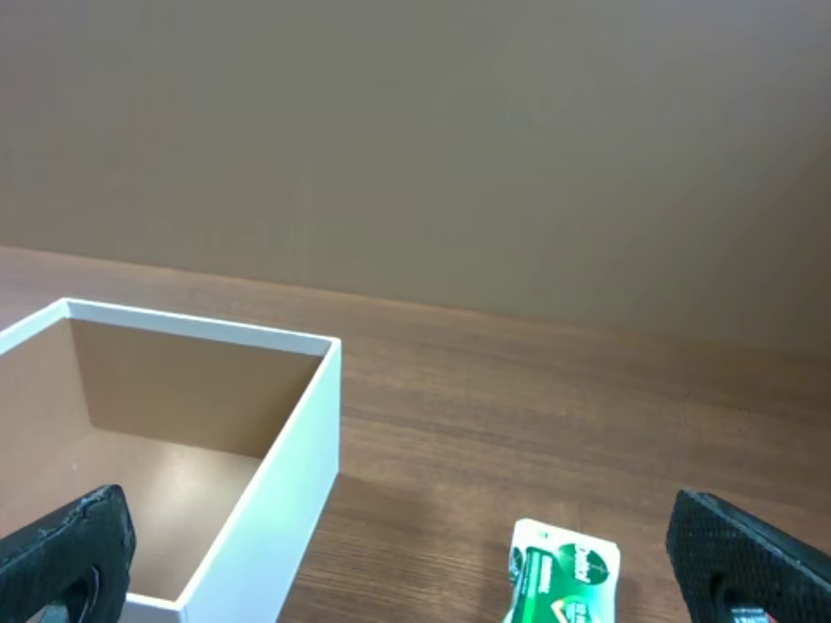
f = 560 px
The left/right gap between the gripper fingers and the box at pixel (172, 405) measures 17cm to the left.
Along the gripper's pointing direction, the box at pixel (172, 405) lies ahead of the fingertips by 24cm.
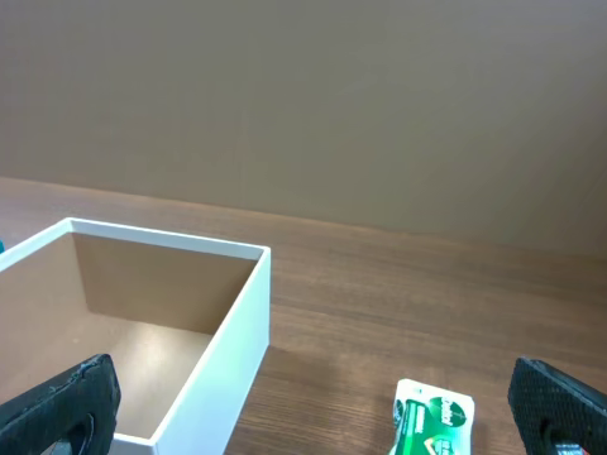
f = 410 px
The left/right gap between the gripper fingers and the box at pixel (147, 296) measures 17cm to the left.
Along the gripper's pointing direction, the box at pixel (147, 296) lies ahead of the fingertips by 24cm.
